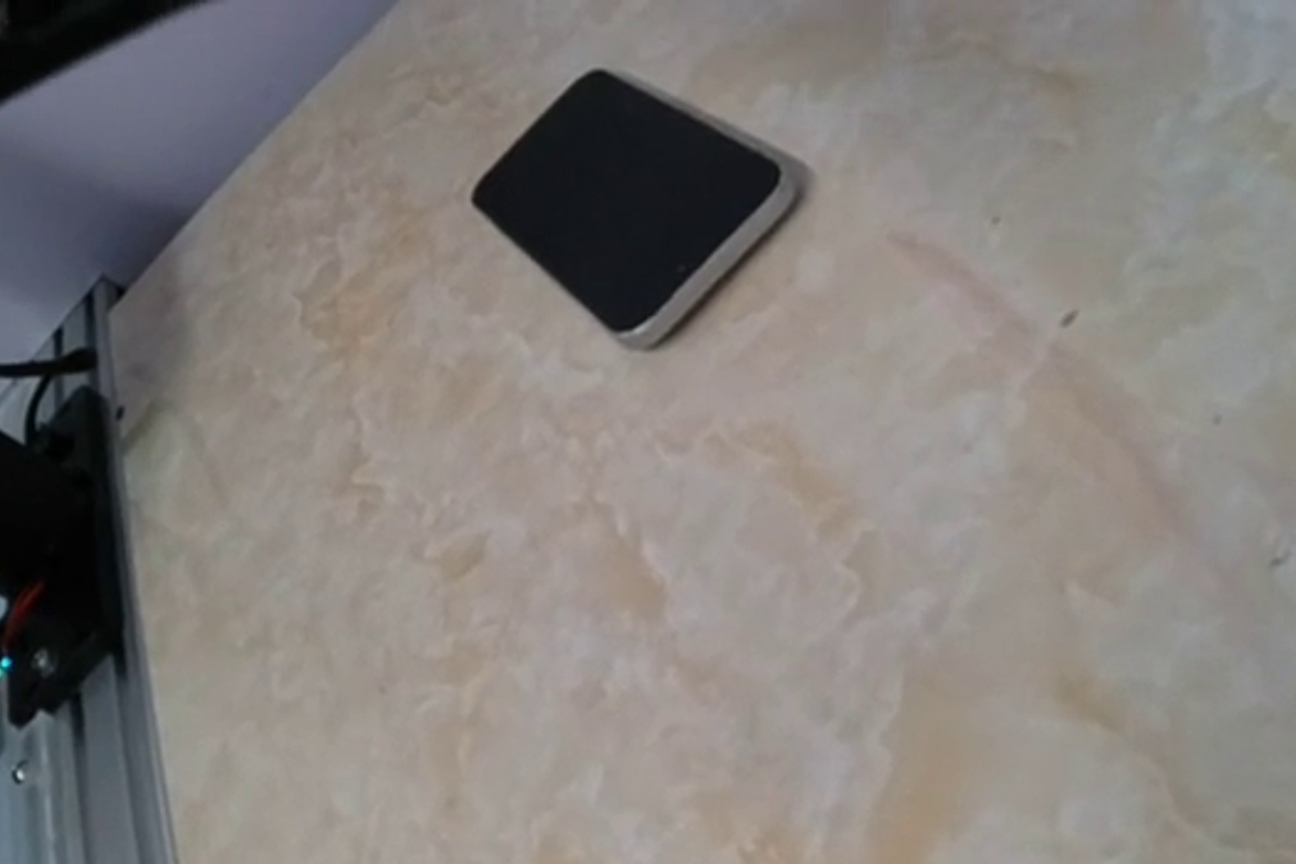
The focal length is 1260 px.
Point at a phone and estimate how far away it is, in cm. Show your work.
Location: (633, 196)
Edges: (557, 280), (708, 117)
Size in pixels = √((708 - 557)² + (280 - 117)²) = 222 px
Physical size ≈ 7.2 cm
Distance = focal length · physical size / size in pixels = 1260 · 7.2 / 222 = 40.9 cm
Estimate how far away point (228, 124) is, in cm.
67.7
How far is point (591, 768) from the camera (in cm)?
31.0
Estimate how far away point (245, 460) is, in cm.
48.9
